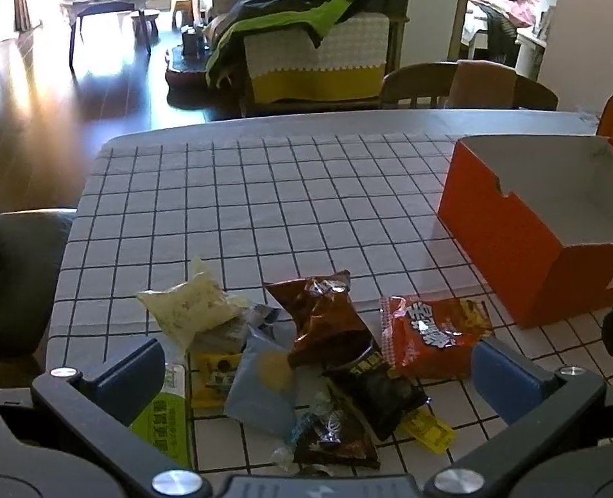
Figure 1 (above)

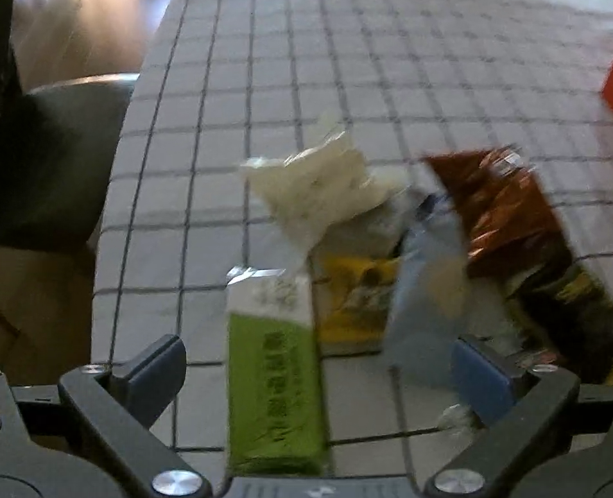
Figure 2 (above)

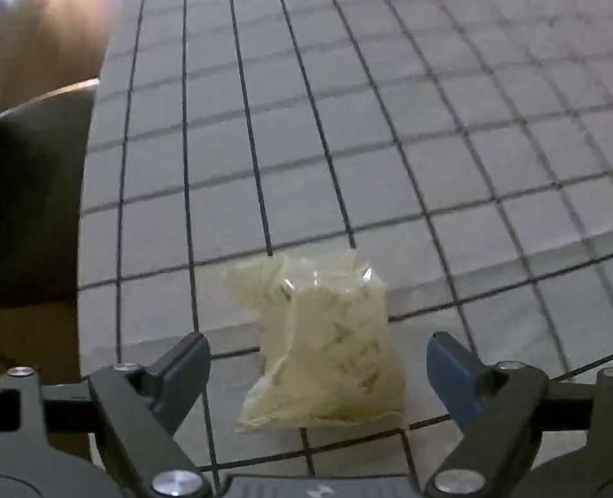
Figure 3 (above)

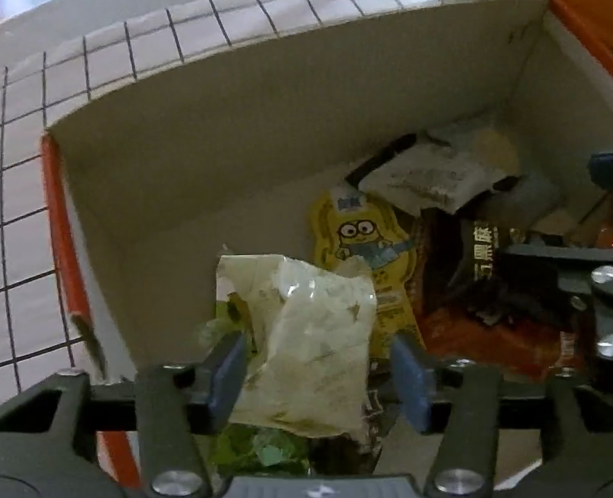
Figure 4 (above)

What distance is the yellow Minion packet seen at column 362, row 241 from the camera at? 25.1 cm.
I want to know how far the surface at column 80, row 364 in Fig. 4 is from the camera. 24.1 cm.
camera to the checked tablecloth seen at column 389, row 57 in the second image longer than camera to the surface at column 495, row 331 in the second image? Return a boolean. True
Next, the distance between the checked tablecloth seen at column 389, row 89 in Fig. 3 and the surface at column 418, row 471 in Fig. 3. 21.0 cm.
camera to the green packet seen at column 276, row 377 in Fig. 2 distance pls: 22.8 cm.
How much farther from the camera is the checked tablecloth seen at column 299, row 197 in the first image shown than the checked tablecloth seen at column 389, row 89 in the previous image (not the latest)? 33.2 cm.
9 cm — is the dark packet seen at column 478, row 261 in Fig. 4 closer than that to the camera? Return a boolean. False
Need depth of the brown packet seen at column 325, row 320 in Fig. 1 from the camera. 39.3 cm.
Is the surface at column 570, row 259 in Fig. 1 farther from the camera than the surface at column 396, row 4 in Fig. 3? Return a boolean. True
